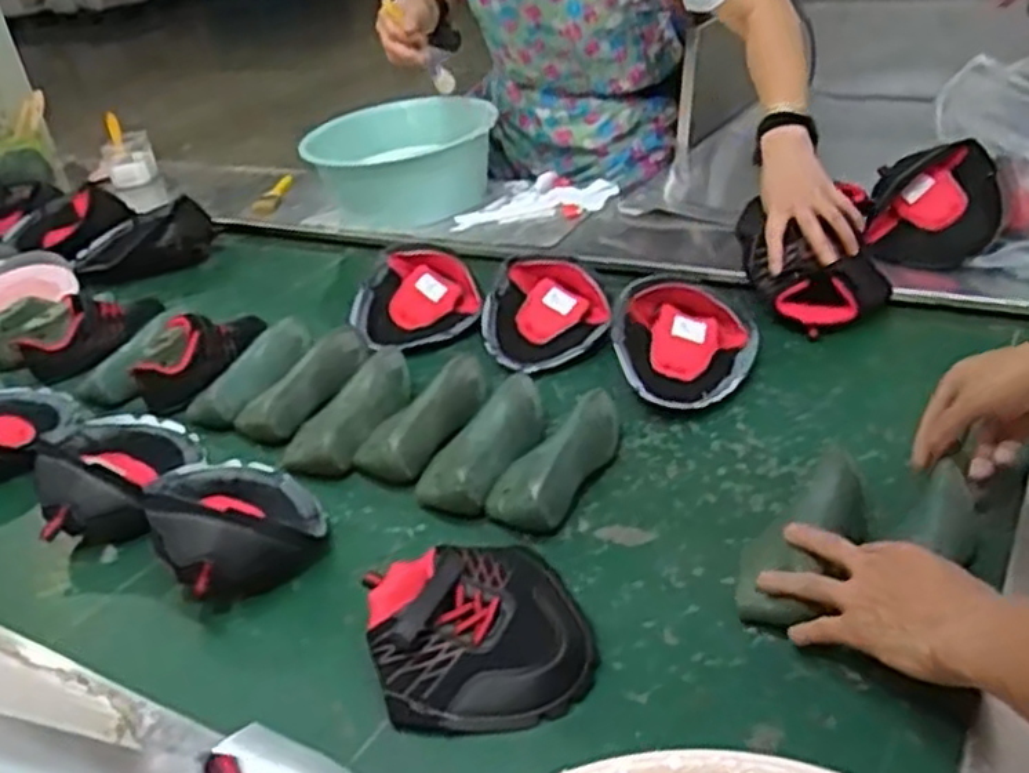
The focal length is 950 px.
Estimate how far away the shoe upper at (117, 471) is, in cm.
95.6
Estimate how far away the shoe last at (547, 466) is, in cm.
88.4
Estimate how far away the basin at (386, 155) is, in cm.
158.3
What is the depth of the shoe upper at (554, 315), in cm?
112.0
